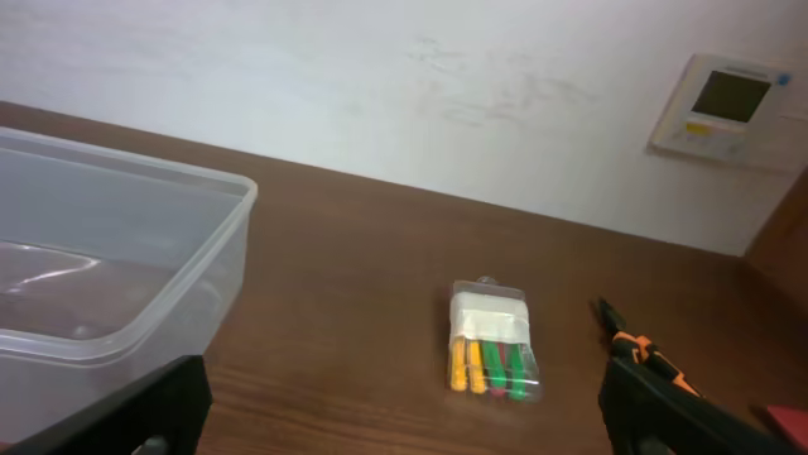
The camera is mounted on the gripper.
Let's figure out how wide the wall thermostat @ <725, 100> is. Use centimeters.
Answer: 13.8 centimeters
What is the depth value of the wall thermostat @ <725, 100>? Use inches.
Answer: 21.0 inches
